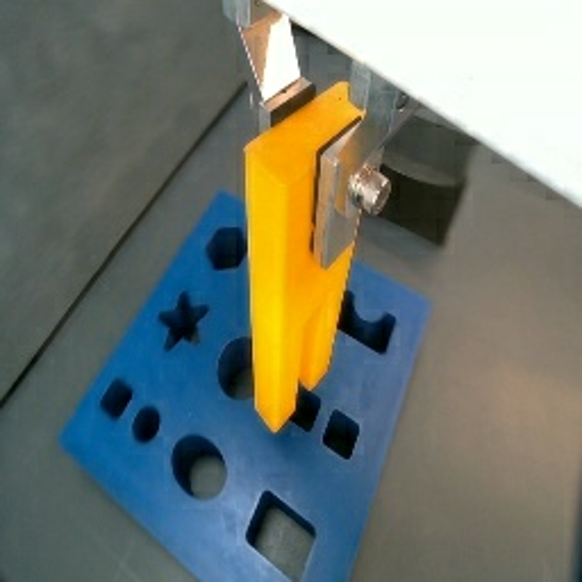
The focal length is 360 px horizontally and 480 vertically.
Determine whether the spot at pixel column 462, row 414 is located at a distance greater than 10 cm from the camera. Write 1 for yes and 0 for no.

1

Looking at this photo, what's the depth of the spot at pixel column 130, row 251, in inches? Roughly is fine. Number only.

16

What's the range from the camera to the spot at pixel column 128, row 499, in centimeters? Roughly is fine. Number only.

26

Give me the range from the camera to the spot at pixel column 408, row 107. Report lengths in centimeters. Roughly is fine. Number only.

10

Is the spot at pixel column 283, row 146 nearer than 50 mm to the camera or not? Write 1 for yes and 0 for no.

0

